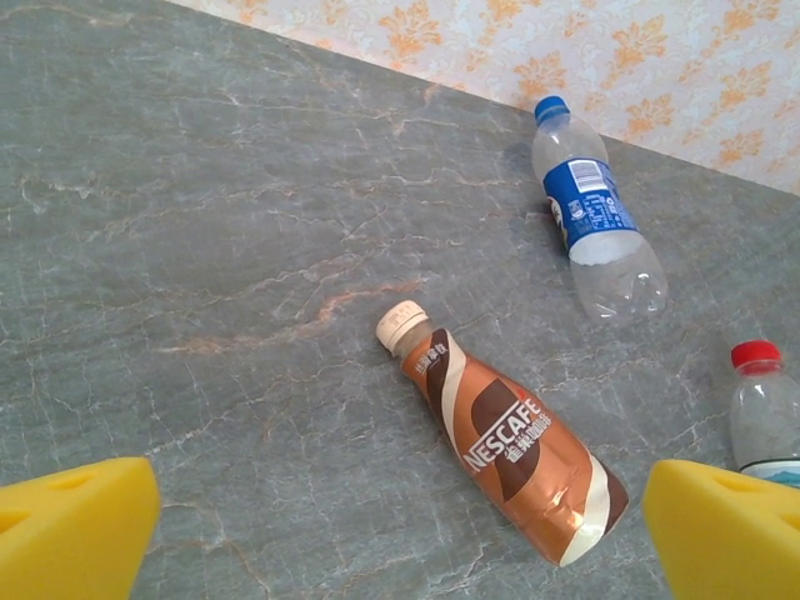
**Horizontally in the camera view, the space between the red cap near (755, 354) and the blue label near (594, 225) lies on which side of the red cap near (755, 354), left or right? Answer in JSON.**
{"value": "left"}

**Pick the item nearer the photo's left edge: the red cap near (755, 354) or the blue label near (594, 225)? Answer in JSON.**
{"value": "the blue label"}

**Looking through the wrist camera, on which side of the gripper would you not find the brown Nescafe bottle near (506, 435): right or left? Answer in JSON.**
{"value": "left"}

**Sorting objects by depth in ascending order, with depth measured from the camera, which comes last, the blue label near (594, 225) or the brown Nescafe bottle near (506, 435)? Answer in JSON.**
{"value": "the blue label"}

